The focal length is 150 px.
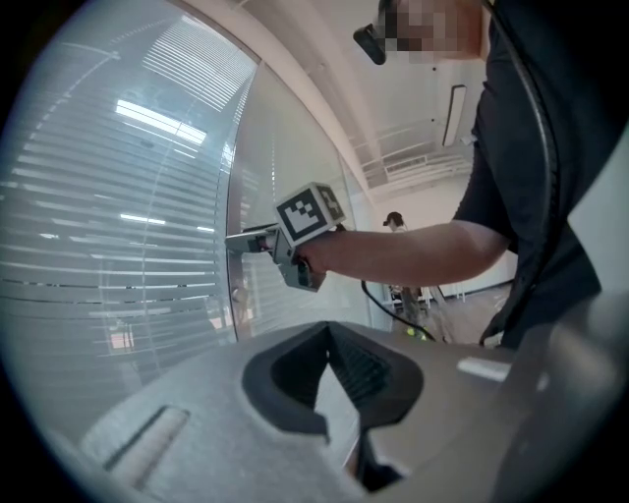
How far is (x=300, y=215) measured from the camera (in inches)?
7.08

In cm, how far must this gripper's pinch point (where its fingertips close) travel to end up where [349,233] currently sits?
12.6

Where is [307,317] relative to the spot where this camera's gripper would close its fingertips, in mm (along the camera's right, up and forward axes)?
(-46, -173, 348)

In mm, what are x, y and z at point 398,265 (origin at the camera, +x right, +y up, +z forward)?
(106, -23, 183)

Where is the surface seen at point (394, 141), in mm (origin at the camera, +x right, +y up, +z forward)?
(1490, 2102, 2357)

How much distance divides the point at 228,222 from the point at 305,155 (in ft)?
1.973

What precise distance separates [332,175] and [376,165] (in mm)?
2663

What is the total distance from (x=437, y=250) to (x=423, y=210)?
11.817ft

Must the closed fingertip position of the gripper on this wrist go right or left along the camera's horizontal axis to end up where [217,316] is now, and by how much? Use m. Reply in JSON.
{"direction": "left", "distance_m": 0.200}

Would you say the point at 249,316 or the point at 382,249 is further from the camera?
the point at 249,316

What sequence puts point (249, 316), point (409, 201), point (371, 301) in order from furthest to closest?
point (409, 201)
point (371, 301)
point (249, 316)

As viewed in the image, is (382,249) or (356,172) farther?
(356,172)

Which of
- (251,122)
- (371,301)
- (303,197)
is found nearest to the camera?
(303,197)

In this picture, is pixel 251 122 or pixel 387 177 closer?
pixel 251 122

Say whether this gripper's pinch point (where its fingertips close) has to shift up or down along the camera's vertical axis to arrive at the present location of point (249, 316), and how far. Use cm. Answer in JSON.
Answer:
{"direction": "down", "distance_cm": 9.5}

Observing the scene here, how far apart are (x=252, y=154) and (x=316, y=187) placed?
1.168 ft

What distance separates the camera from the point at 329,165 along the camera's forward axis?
1019mm

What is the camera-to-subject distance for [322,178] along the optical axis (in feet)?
2.753

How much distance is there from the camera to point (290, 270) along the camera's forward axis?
232 millimetres

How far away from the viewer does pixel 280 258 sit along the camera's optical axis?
0.207m

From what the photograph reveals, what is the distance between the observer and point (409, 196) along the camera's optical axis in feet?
10.166

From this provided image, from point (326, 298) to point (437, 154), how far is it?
12.131 ft

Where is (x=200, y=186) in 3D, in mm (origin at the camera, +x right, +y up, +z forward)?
(-249, 132, 249)

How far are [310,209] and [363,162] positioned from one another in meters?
3.503

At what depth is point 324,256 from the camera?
20.9 centimetres

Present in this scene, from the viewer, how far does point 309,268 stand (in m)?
0.232

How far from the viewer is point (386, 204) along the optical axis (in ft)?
10.927
